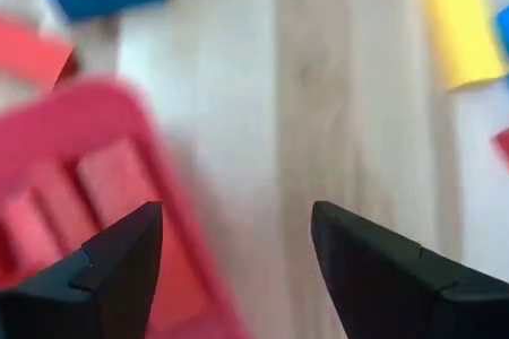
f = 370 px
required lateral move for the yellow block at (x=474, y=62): Right.
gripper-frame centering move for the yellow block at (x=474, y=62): Right 13.8 cm / up 3.7 cm.
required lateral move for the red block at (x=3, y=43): Left.
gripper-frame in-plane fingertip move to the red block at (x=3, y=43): Left 11.0 cm / up 4.7 cm.
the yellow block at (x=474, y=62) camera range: 19.8 cm.
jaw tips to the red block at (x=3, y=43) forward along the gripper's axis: 9.4 cm.
